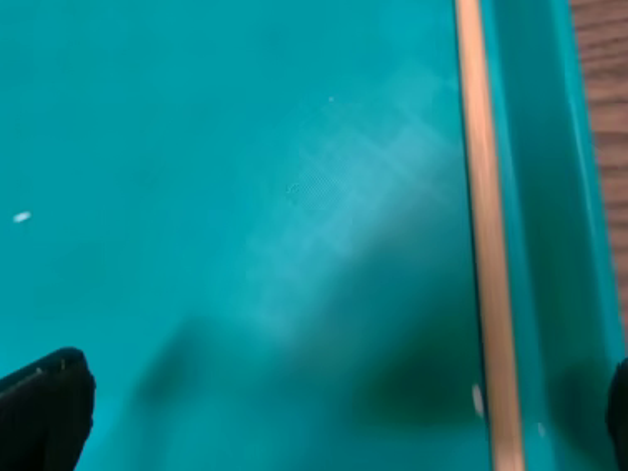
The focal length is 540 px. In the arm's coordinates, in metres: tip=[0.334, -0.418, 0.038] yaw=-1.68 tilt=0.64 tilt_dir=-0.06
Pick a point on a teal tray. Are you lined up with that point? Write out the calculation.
Teal tray: pixel (122, 64)
Spot straight below the gripper: (354, 358)
Offset right in the image ≈ -0.065 m
Offset up in the image ≈ 0.076 m
Image right, in the arm's axes = (cos(yaw), sin(yaw)) = (cos(-1.68), sin(-1.68)) = (-0.109, -0.994)
Image up, in the arm's axes = (-sin(yaw), cos(yaw)) = (0.994, -0.109)
Move = offset right × image right + offset up × image up = -0.065 × (-0.109, -0.994) + 0.076 × (0.994, -0.109) = (0.083, 0.056) m
Goal = tip + move = (0.334, -0.418) + (0.083, 0.056) = (0.417, -0.362) m
Distance to move = √(0.083² + 0.056²) = 0.100 m
Lined up (within 0.02 m)? 0.100 ≥ 0.02, so no
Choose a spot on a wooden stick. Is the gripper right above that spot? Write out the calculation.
Wooden stick: pixel (479, 128)
Spot straight below the gripper: (354, 358)
Offset right in the image ≈ 0.030 m
Offset up in the image ≈ 0.056 m
Image right, in the arm's axes = (cos(yaw), sin(yaw)) = (cos(-1.68), sin(-1.68)) = (-0.109, -0.994)
Image up, in the arm's axes = (-sin(yaw), cos(yaw)) = (0.994, -0.109)
Move = offset right × image right + offset up × image up = 0.030 × (-0.109, -0.994) + 0.056 × (0.994, -0.109) = (0.052, -0.036) m
Goal = tip + move = (0.334, -0.418) + (0.052, -0.036) = (0.386, -0.454) m
Distance to move = √(0.052² + (-0.036)²) = 0.063 m
Lined up (within 0.02 m)? 0.063 ≥ 0.02, so no
